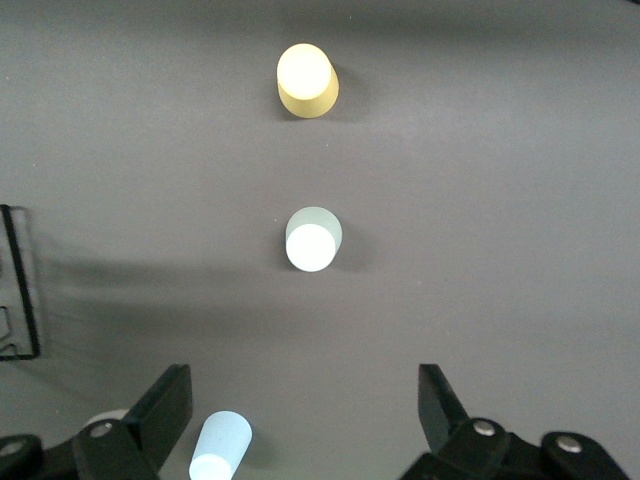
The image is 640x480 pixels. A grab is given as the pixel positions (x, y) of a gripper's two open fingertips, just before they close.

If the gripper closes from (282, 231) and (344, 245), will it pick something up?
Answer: Yes

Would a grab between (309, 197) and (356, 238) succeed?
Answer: No

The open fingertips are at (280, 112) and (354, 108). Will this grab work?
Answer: No

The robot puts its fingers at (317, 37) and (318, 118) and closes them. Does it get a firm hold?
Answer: Yes

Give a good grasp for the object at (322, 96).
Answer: [[273, 92], [341, 73]]

